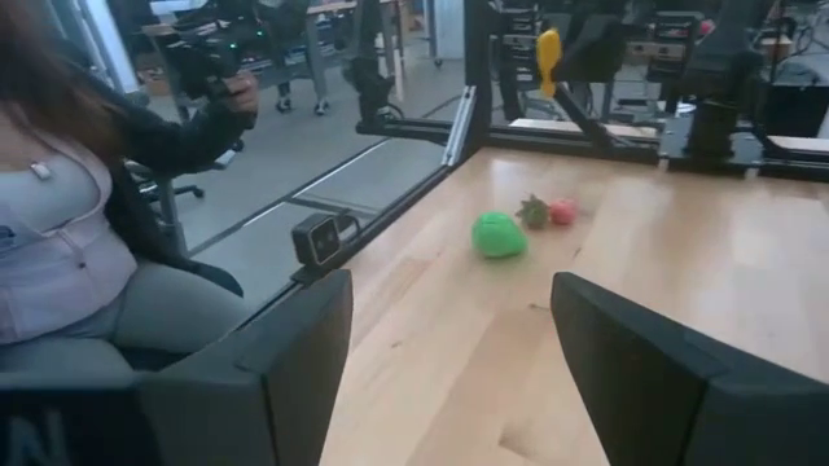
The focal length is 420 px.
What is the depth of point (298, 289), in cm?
44.4
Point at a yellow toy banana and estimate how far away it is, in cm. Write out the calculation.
Location: (548, 44)
Edges: (549, 30), (549, 97)
Size in pixels = 97 − 30 = 67 px
Real size ≈ 5.5 cm
Distance from the camera = focal length × real size ÷ size in pixels = 420 × 5.5 ÷ 67 = 34.5 cm
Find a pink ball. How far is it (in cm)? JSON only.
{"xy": [562, 207], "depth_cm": 51.2}
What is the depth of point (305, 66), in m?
4.537
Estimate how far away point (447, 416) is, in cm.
29.8
